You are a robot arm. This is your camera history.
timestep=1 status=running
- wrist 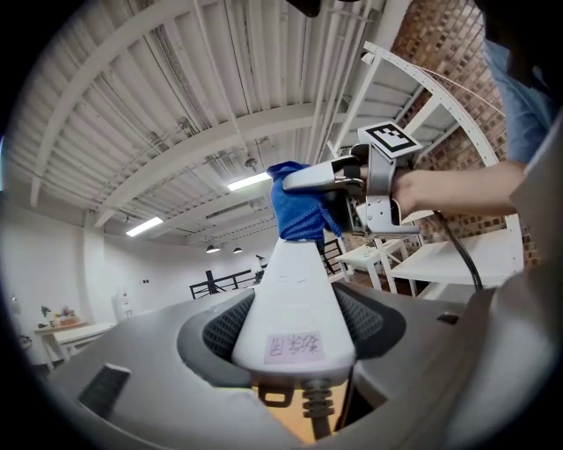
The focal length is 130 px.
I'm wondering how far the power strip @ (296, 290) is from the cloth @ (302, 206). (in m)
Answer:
0.11 metres
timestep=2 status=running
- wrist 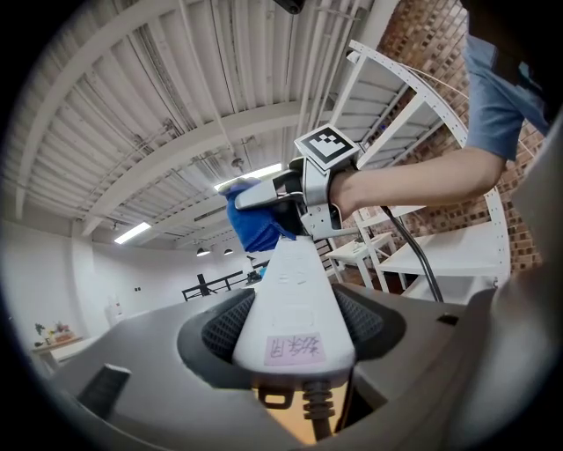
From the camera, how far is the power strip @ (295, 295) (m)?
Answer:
0.09 metres
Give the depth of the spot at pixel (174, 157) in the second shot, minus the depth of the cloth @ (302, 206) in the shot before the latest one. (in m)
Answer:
1.12 metres
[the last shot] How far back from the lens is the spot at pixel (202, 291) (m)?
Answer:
2.91 metres
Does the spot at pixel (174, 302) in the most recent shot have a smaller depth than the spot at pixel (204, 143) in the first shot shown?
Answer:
no
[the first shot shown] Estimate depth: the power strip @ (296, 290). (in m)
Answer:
0.10 metres
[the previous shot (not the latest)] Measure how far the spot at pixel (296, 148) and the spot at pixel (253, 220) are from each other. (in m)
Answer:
2.60 metres
